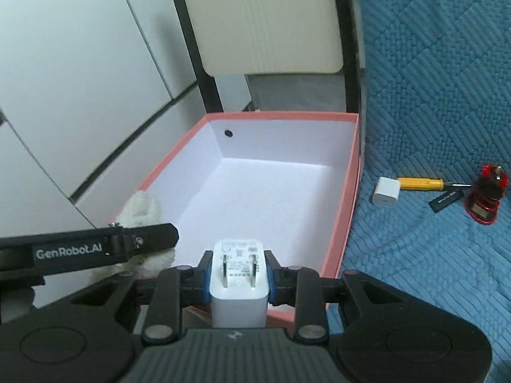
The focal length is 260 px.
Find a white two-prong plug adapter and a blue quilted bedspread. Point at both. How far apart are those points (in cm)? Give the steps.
White two-prong plug adapter: at (238, 286), depth ~ 9.7 cm
Blue quilted bedspread: at (443, 240), depth ~ 29.7 cm
Offset in the image plane ~ 31.2 cm
Depth offset = 29.7 - 9.7 = 20.0 cm
Straight-line distance = sqrt(offset in the image plane**2 + depth offset**2) = sqrt(31.2**2 + 20.0**2) = 37.1 cm
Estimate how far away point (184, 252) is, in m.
0.431
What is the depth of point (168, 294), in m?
0.076
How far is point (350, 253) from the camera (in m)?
0.340
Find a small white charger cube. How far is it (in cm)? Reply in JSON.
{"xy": [386, 192], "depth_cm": 36.7}
